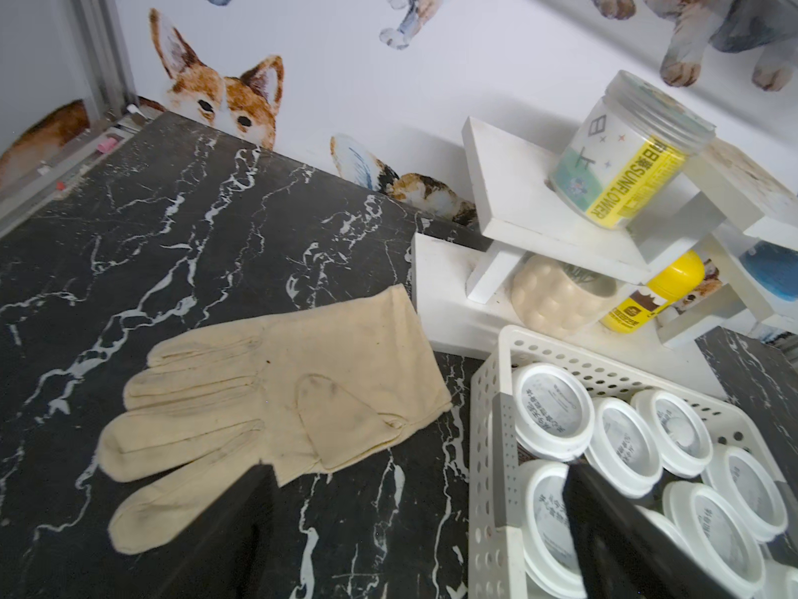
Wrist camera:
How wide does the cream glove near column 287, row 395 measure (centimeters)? roughly 12.5 centimeters
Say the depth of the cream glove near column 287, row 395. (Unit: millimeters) roughly 253 millimeters
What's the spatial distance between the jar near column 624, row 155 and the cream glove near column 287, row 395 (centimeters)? roughly 30.2 centimeters
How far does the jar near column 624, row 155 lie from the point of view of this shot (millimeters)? roughly 247 millimeters
